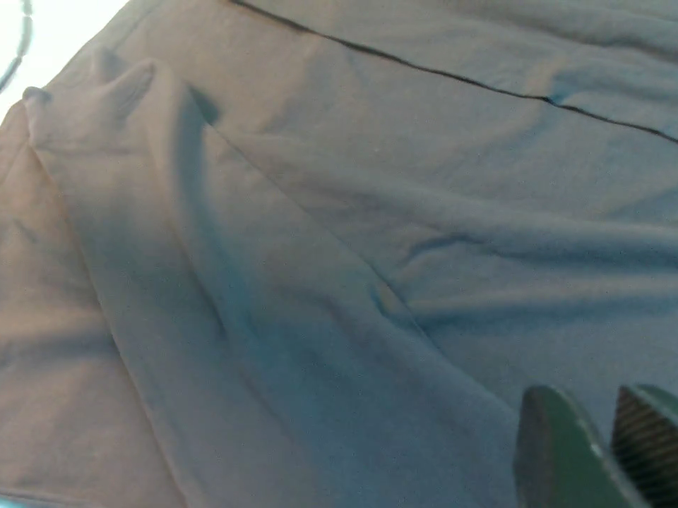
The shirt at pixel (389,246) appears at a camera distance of 39.2 cm.
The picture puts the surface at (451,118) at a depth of 43.7 cm.
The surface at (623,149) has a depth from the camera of 40.0 cm.
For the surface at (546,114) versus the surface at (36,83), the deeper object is the surface at (36,83).
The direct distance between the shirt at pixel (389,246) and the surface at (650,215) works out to 15.4 cm.
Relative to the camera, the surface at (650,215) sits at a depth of 37.3 cm.
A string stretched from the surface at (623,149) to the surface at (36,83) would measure 45.5 cm.
